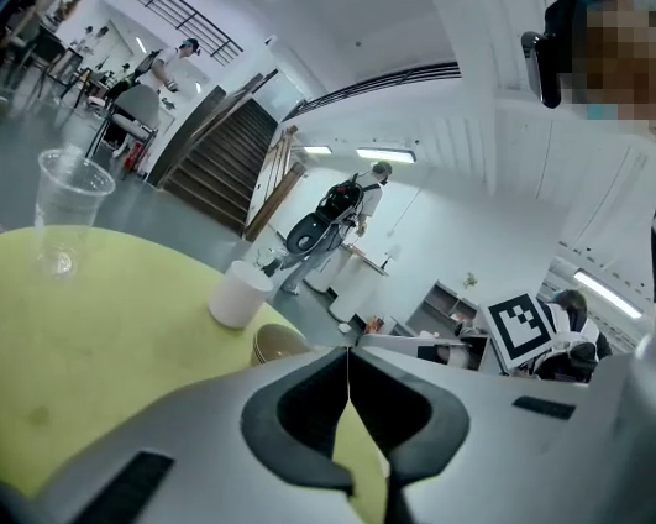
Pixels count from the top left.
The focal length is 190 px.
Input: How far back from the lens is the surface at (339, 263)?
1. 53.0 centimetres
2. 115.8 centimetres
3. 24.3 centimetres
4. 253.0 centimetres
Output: 4
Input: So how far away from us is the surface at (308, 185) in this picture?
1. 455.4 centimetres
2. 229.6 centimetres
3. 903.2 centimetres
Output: 1
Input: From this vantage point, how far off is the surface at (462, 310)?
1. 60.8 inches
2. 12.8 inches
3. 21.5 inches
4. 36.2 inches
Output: 1
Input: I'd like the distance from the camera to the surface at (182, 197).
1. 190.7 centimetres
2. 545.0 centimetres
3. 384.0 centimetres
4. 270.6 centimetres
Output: 1
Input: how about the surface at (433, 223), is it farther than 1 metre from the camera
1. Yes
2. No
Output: 1
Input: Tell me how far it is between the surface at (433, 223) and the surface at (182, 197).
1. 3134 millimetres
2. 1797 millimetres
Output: 1
